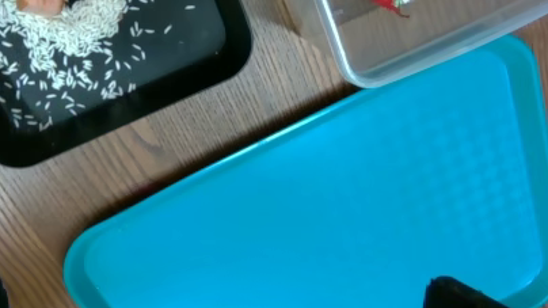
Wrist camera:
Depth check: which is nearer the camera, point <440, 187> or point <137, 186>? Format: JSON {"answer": "point <137, 186>"}
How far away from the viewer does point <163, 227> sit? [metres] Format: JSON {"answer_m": 0.352}
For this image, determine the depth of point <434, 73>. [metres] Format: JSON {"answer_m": 0.366}
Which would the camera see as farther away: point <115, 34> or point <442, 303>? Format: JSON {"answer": "point <115, 34>"}
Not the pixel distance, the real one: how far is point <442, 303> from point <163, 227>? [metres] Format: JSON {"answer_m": 0.287}
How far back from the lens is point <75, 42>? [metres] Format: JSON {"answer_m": 0.278}
